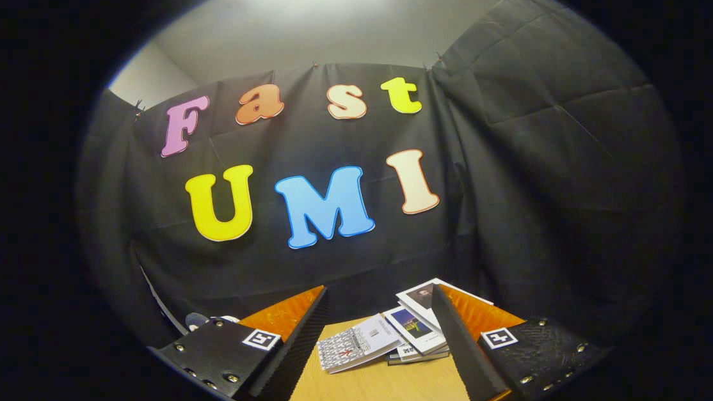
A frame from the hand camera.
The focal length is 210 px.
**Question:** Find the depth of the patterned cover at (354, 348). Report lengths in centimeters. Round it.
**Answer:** 42 centimeters.

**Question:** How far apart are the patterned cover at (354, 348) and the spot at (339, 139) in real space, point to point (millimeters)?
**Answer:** 816 millimeters.

